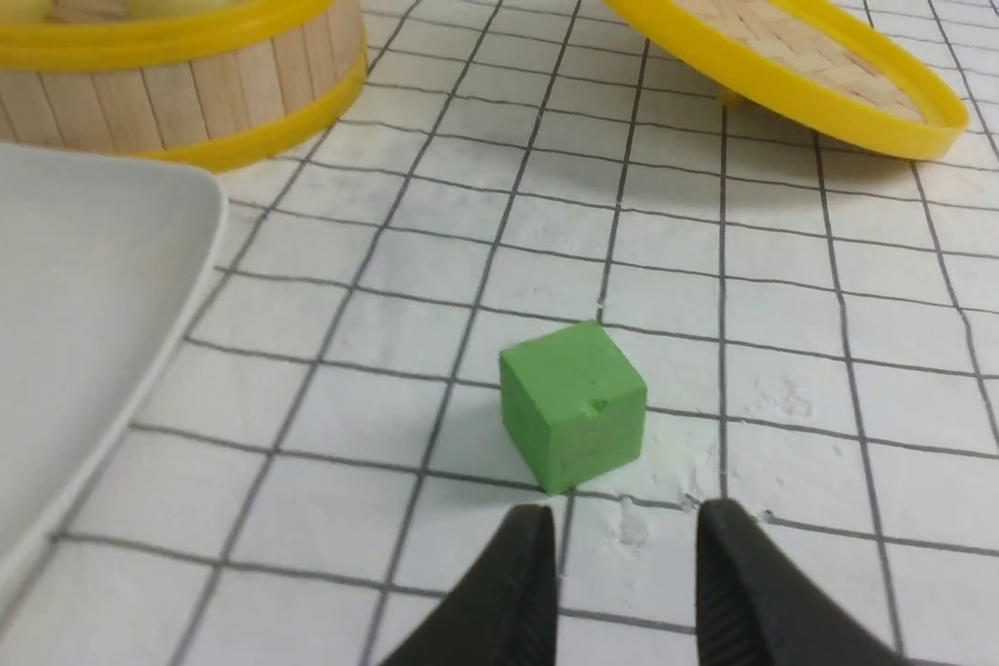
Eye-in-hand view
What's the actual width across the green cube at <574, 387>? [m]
0.047m

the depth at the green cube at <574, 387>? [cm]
24.9cm

